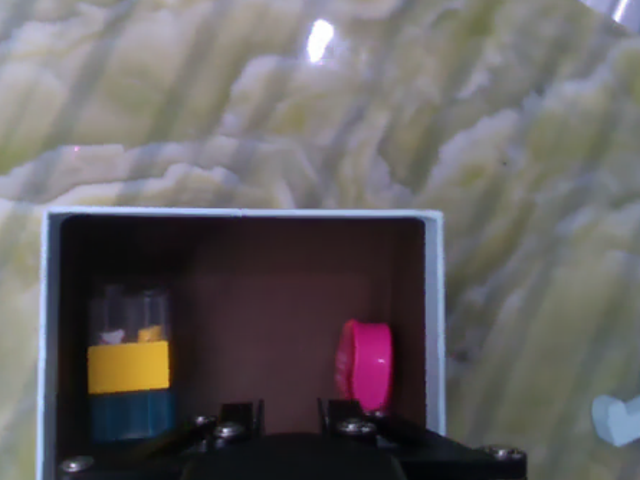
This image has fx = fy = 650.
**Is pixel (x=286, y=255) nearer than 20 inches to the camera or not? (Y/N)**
Y

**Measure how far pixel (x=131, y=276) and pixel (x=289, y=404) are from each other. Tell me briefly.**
Pixel (x=289, y=404) lies at a distance from pixel (x=131, y=276) of about 3.6 inches.

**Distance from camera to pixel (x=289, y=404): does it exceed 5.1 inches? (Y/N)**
Y

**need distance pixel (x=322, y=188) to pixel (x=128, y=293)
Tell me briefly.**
Going straight from pixel (x=322, y=188) to pixel (x=128, y=293) covers 3.9 inches.

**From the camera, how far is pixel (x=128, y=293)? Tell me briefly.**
Pixel (x=128, y=293) appears at a camera distance of 11.2 inches.

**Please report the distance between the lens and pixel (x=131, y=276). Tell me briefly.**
Looking through the camera, pixel (x=131, y=276) is about 11.3 inches away.

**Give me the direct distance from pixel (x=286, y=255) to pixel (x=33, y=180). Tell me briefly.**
The real-world distance between pixel (x=286, y=255) and pixel (x=33, y=180) is approximately 4.6 inches.

